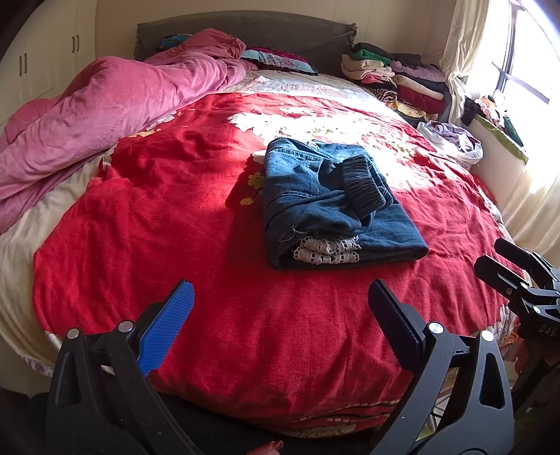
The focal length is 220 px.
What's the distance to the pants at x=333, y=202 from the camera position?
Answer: 199mm
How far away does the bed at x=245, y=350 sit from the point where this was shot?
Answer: 150mm
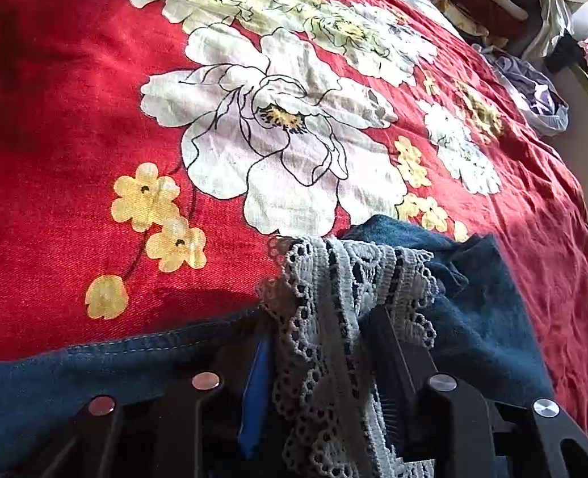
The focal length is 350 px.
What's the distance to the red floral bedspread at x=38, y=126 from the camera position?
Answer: 117mm
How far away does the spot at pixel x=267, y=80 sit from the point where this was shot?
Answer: 194mm
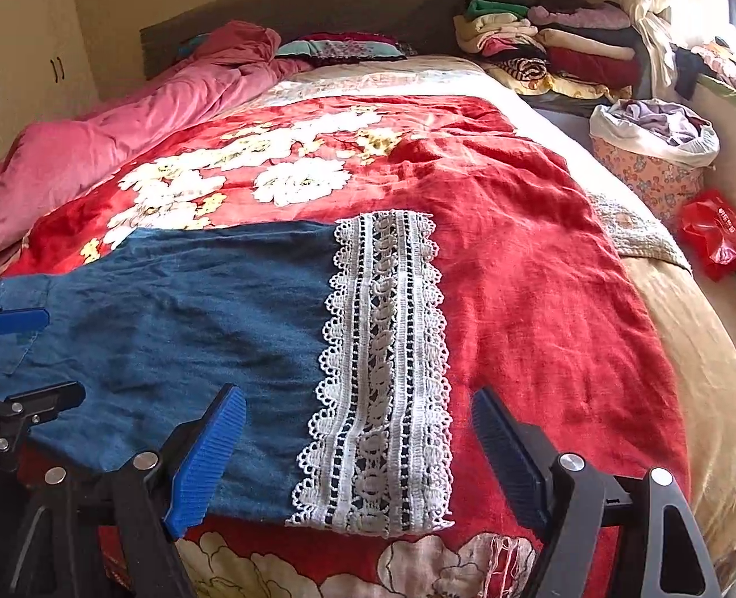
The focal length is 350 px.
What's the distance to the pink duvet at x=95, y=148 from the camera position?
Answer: 515mm
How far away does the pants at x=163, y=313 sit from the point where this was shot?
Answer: 218mm
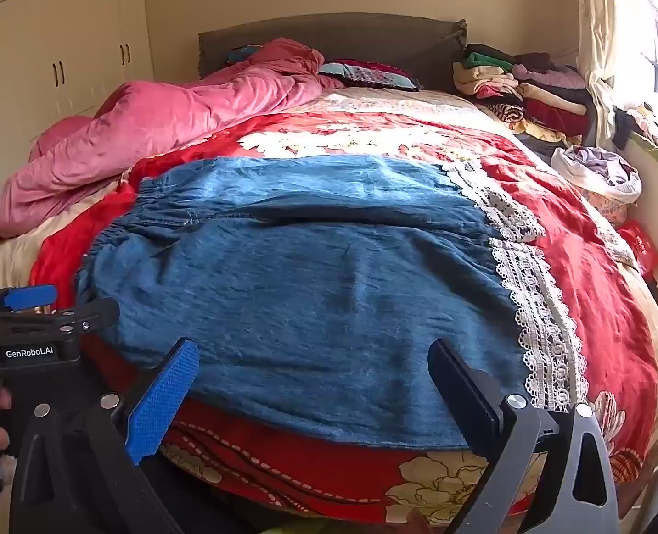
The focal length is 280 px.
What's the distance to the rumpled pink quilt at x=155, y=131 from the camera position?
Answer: 482mm
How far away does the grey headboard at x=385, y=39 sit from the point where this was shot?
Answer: 1513mm
